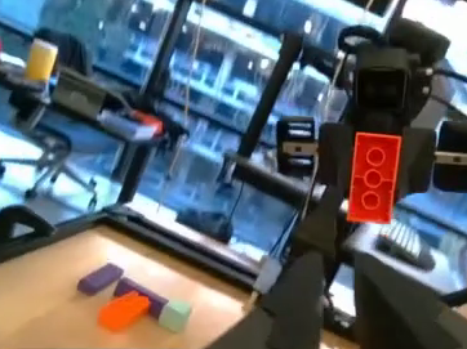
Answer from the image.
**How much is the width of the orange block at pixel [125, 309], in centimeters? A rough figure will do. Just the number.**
4

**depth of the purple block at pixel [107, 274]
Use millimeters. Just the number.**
592

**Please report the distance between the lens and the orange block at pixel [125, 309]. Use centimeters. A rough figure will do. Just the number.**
53

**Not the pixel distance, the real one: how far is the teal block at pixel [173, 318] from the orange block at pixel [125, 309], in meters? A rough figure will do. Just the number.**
0.06

